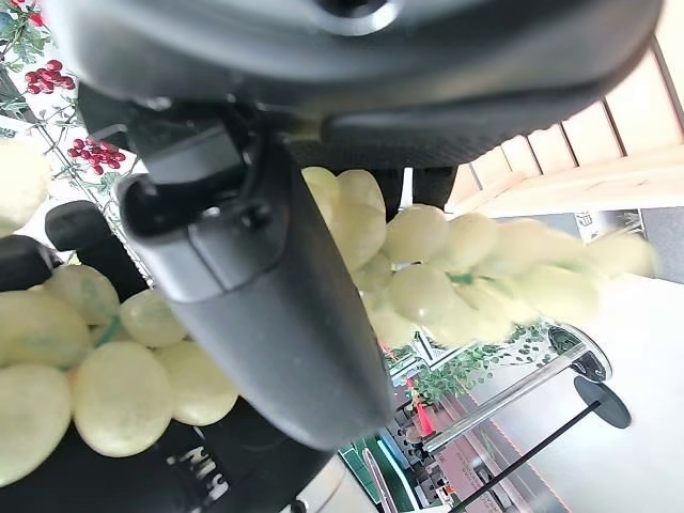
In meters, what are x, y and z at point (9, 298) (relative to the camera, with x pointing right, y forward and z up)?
(-0.097, 0.093, -0.008)

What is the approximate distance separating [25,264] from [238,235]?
0.361ft

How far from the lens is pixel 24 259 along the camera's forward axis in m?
0.109

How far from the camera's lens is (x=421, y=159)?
7.5cm

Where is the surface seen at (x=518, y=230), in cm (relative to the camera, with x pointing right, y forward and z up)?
(6.2, 11.0, 1.4)

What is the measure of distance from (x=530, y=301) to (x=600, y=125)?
0.406 meters

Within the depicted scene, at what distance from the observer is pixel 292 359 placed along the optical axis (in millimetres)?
62

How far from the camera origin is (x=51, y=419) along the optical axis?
0.262ft

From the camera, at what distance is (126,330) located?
102 mm

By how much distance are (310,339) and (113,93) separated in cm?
5.2

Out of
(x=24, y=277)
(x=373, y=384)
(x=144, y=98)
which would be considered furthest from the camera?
(x=24, y=277)

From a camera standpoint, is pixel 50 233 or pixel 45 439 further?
pixel 50 233

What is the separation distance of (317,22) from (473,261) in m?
0.088

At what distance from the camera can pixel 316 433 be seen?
0.241 feet

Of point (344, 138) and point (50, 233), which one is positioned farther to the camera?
point (50, 233)

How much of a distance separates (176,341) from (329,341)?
6.3 centimetres

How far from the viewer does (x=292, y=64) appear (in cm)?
4.4

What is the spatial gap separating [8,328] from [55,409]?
0.028 metres

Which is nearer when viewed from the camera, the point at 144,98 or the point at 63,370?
the point at 144,98

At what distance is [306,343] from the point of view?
61 mm

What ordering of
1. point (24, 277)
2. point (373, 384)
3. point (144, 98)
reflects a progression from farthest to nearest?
point (24, 277) > point (373, 384) > point (144, 98)

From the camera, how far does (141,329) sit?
100 mm

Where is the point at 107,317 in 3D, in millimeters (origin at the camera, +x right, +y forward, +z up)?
(-82, 113, -17)
